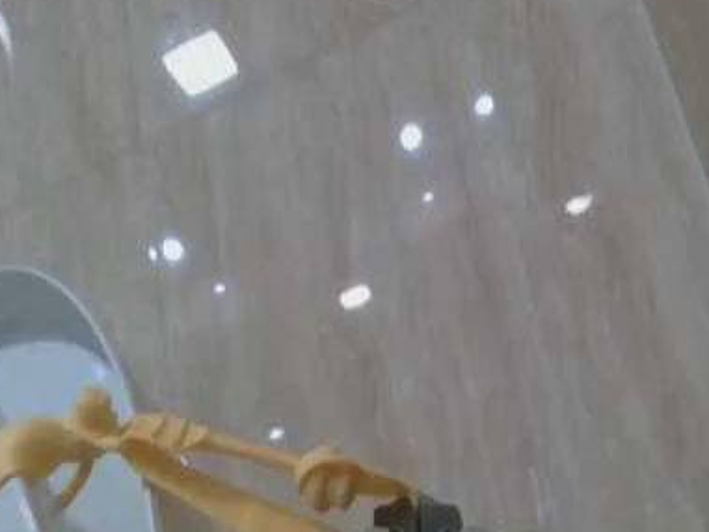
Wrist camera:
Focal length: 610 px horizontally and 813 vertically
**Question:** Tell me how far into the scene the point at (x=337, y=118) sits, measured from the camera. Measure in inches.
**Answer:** approx. 29.5 inches

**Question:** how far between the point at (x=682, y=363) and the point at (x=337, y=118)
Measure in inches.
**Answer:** approx. 17.4 inches

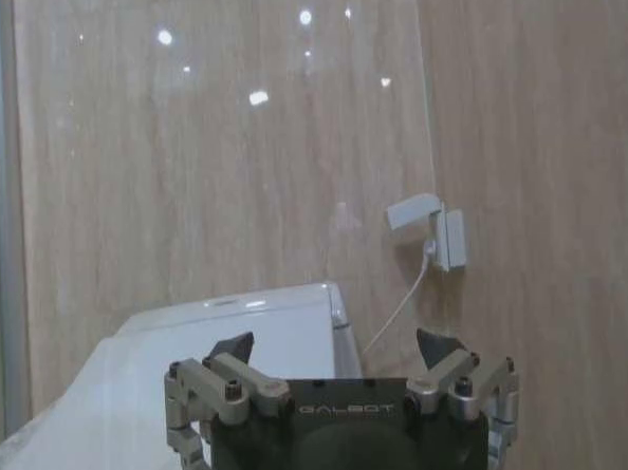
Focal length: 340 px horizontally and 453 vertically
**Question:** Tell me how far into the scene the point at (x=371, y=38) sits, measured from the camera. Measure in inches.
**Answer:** approx. 34.8 inches

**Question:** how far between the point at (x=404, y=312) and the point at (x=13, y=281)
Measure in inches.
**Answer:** approx. 38.1 inches

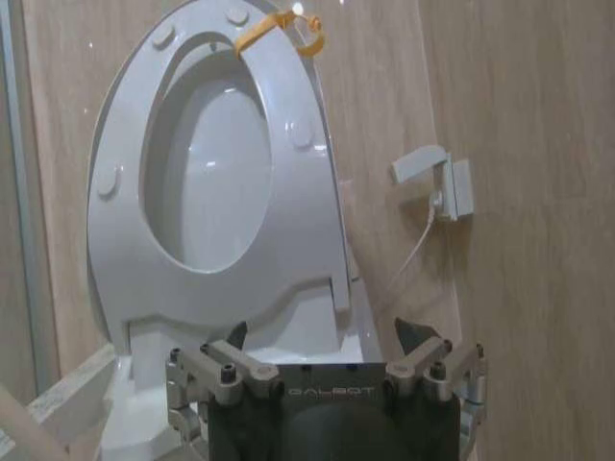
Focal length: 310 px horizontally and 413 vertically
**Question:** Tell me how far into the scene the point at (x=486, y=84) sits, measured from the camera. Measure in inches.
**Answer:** approx. 22.2 inches

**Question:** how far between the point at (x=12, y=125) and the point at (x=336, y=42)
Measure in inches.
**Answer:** approx. 33.9 inches

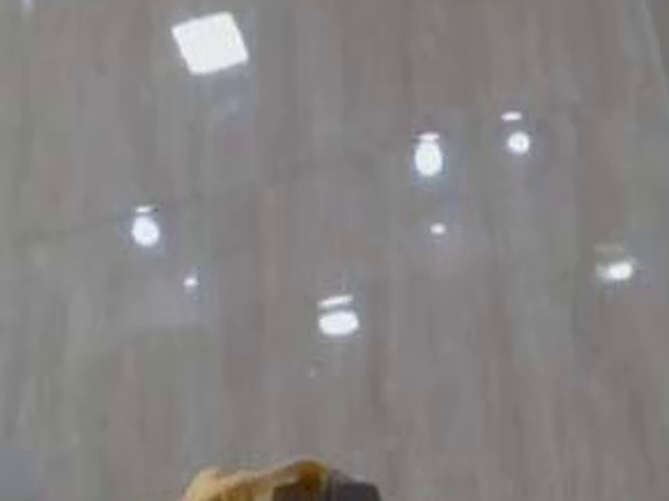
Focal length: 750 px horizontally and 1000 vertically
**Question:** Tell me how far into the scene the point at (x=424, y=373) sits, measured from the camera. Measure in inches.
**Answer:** approx. 27.9 inches

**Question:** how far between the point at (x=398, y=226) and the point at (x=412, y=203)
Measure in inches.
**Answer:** approx. 0.9 inches

